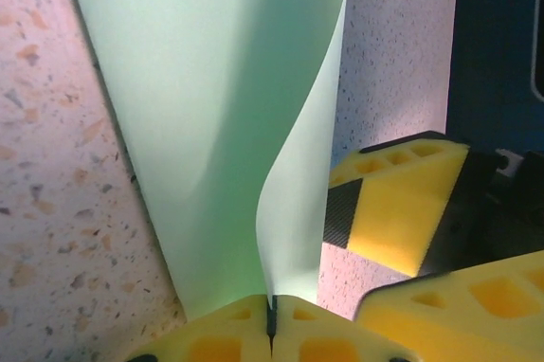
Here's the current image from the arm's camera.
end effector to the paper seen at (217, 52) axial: 1 inch
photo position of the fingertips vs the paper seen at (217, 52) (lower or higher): Lower
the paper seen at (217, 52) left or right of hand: Left
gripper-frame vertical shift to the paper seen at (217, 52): Up: 6.0 cm
